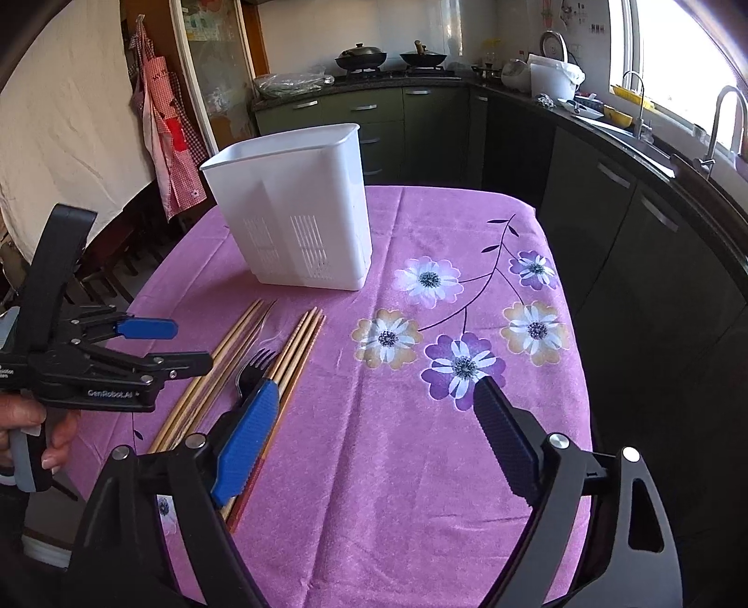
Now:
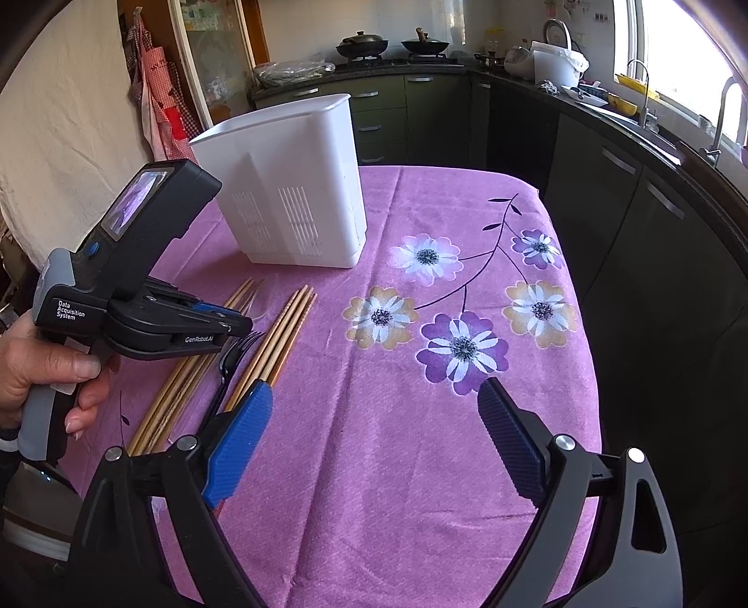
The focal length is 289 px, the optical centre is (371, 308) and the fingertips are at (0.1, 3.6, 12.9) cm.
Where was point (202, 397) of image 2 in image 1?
[218, 413]
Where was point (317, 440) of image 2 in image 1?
[330, 453]
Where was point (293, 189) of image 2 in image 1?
[305, 217]
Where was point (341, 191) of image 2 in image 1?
[351, 220]
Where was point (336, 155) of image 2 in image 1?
[347, 186]
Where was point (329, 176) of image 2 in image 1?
[340, 206]
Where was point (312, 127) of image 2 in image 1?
[325, 160]
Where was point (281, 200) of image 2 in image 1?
[292, 227]
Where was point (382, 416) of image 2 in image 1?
[391, 430]
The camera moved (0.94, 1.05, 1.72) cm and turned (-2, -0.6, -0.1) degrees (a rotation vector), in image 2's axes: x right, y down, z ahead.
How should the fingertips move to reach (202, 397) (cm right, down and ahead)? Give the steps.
Match in image 1: (218, 413)
Lens distortion: too large to triangulate
Depth by eye ≈ 21.2 cm
Right of the camera ≈ -14.8 cm
Down from the camera ≈ 7.8 cm
Offset = (right, down, depth) - fingertips = (-14.8, 7.8, 21.2) - (0.1, 3.6, 12.9) = (-14.9, 4.2, 8.3) cm
Is that point where the fingertips would close? no
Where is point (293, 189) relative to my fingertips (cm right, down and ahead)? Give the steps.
Match in image 1: (305, 217)
Lens distortion: too large to triangulate
Depth by eye ≈ 21.5 cm
Right of the camera ≈ -6.4 cm
Down from the camera ≈ -9.7 cm
Offset = (right, down, depth) - fingertips = (-6.4, -9.7, 21.5) - (0.1, 3.6, 12.9) = (-6.5, -13.3, 8.6) cm
Is that point where the fingertips would close? no
